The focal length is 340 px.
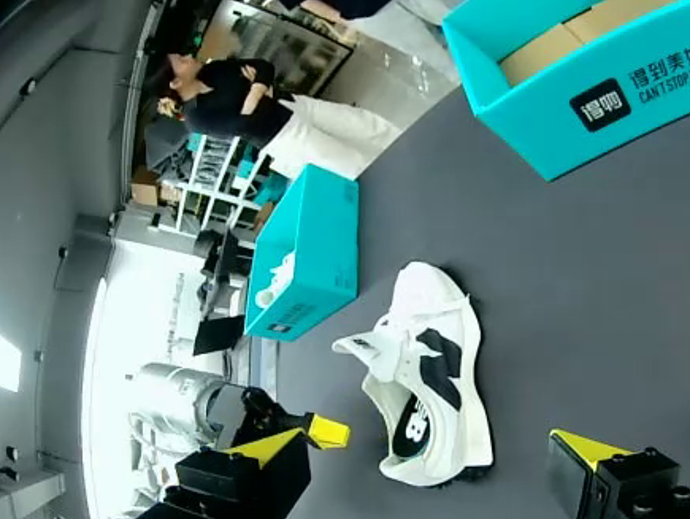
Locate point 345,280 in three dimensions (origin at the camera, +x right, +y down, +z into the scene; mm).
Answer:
(0, 40, 655)

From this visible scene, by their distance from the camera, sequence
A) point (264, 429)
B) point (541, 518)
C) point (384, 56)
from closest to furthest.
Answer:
point (541, 518) → point (264, 429) → point (384, 56)

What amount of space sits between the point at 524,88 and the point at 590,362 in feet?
0.881

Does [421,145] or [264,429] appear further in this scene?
[421,145]

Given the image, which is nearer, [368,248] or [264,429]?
[264,429]

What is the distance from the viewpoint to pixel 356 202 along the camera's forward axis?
0.766 m

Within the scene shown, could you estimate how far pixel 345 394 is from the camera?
610mm

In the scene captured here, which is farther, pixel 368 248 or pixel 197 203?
pixel 197 203

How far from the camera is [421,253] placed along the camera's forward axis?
516mm

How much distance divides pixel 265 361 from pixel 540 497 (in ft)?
3.309

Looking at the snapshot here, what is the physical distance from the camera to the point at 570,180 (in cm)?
31.4

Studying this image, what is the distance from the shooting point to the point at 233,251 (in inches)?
147.67

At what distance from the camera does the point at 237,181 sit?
13.015ft

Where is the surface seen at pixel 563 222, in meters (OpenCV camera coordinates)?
(0.236, -0.049, 0.309)

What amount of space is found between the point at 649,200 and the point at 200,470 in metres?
0.383

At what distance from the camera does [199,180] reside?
149.84 inches

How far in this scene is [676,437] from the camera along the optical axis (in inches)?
5.49

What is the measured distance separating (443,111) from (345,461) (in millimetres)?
699

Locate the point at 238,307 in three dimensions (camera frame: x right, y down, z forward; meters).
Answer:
(-0.592, 0.238, 1.762)

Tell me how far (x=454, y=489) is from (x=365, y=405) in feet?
0.770

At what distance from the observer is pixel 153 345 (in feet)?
12.042

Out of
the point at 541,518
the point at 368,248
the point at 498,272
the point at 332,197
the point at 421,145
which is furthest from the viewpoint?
the point at 332,197

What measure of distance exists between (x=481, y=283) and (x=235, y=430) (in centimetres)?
35.0
